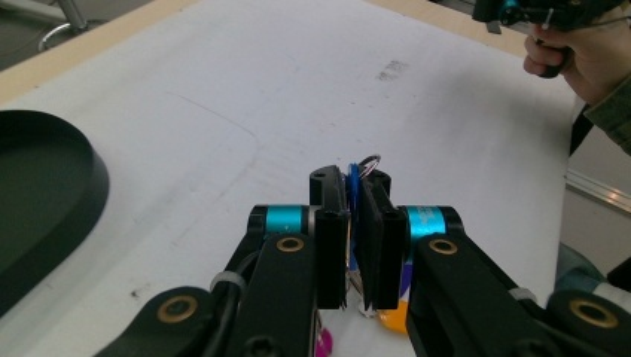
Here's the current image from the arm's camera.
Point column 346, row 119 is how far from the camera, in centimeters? I'd say 33.7 centimeters.
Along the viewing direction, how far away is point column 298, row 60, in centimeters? Somewhere near 39.2 centimeters.
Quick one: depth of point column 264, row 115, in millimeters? 330 millimeters.
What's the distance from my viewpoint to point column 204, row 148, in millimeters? Roughly 299 millimeters from the viewpoint.
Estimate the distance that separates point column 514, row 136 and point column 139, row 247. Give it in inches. Straight line: 14.6 inches.
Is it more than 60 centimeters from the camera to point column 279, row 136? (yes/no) no
